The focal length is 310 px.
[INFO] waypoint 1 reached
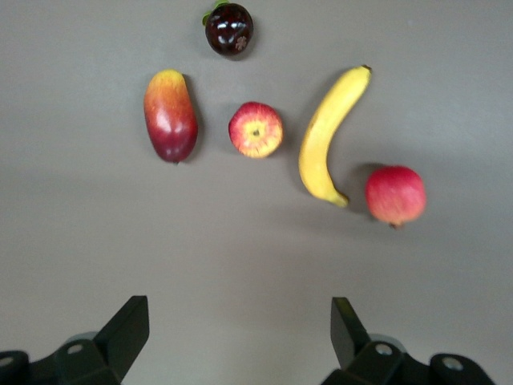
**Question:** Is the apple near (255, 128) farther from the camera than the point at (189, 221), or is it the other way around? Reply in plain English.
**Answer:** The point at (189, 221), it's more distant.

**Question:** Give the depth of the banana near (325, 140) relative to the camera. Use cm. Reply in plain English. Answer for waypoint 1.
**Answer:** 41.2 cm.

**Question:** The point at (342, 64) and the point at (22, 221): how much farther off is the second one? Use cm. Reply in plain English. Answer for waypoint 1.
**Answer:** That's about 7.7 cm.

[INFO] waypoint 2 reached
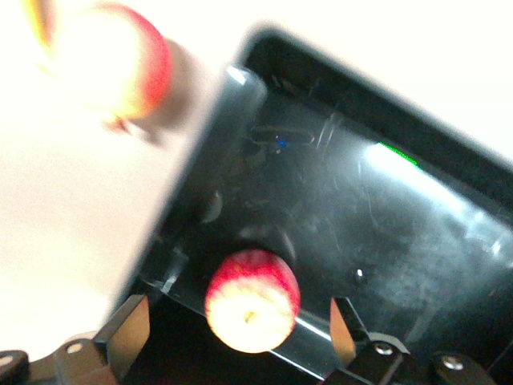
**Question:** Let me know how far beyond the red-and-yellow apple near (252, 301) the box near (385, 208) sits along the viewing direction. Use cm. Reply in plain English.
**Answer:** 4.5 cm farther.

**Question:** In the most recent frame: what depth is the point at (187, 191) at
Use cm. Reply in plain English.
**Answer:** That's 19.6 cm.

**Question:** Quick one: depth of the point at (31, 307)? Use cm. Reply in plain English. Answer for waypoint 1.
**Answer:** Roughly 53.9 cm from the viewpoint.

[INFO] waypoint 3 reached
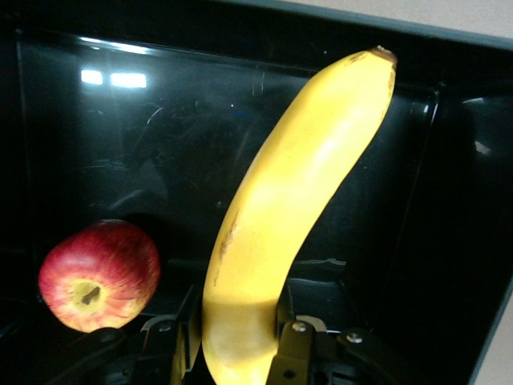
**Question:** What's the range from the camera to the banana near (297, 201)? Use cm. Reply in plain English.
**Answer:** The camera is 11.9 cm from the banana near (297, 201).

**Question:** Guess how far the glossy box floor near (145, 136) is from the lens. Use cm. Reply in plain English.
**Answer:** It's roughly 22.8 cm from the lens.

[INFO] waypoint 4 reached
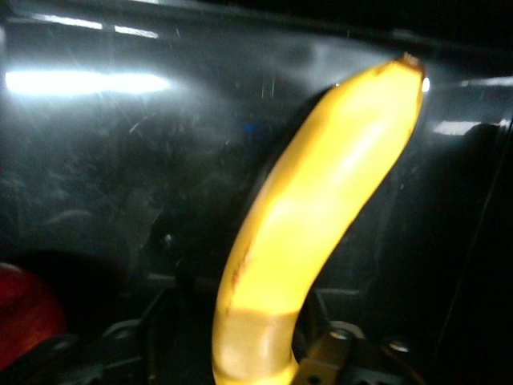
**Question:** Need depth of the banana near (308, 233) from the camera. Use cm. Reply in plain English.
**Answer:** Around 11.1 cm.

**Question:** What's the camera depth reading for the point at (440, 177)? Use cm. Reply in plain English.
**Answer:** Roughly 14.6 cm from the viewpoint.

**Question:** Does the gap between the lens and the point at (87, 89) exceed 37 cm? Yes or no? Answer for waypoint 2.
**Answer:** No.

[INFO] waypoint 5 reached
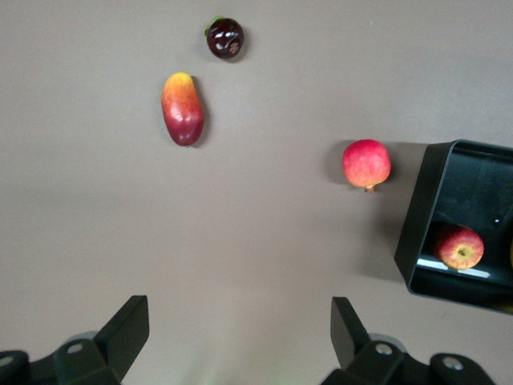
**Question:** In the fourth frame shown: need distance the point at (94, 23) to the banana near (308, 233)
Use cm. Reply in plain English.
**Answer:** I'd say 12.4 cm.

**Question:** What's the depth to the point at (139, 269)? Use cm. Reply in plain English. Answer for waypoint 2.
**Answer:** About 18.6 cm.

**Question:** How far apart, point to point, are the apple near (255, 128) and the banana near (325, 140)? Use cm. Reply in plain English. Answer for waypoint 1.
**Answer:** ~9.7 cm

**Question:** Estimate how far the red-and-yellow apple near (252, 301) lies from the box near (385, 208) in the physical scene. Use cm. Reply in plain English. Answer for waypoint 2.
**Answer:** Close to 13.4 cm.

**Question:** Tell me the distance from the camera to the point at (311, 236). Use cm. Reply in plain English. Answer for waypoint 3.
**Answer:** Approximately 25.6 cm.

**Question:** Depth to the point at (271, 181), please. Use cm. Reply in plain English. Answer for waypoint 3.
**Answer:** Looks like 11.8 cm.

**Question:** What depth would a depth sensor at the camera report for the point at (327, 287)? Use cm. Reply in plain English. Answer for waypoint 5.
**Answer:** About 60.0 cm from the camera.

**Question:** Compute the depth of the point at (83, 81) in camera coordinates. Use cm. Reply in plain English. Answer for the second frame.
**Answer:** That's 19.8 cm.

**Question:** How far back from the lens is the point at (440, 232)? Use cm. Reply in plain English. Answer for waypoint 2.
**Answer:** Maybe 26.0 cm.

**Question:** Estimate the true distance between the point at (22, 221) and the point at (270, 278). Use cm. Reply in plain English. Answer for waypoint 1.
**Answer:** Just about 41.4 cm.

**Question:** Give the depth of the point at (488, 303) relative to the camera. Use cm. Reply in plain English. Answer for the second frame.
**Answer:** 26.7 cm, roughly.

